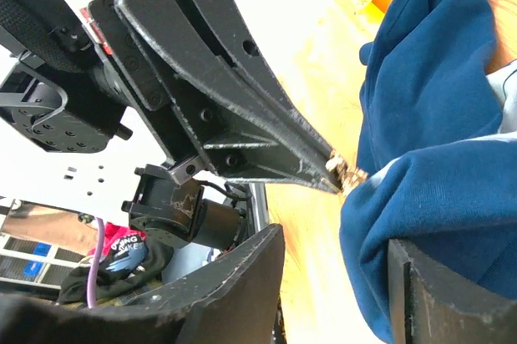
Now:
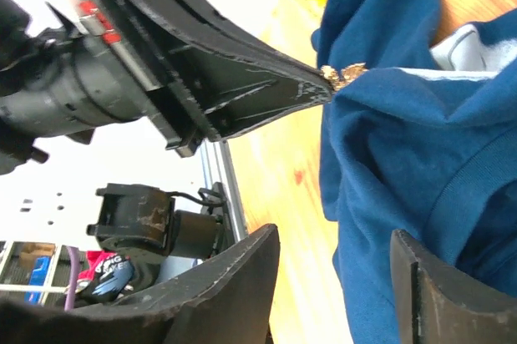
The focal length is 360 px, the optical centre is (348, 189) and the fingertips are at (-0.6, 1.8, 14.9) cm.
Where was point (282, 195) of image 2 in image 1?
[311, 200]
